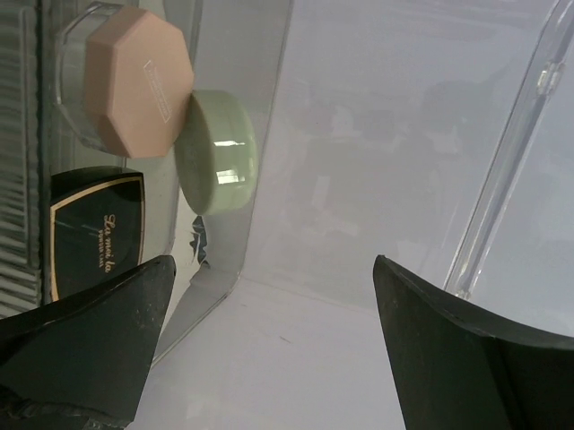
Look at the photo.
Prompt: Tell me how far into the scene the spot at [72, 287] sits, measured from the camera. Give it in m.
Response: Approximately 0.160 meters.

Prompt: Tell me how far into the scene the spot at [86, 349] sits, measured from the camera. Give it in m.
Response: Approximately 0.082 meters.

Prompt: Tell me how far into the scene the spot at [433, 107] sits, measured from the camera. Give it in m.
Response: Approximately 0.366 meters.

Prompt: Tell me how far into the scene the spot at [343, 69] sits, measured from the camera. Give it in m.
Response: Approximately 0.382 meters.

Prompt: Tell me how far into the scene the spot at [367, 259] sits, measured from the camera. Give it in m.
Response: Approximately 0.564 meters.

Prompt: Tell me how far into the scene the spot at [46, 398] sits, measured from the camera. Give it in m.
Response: Approximately 0.069 meters.

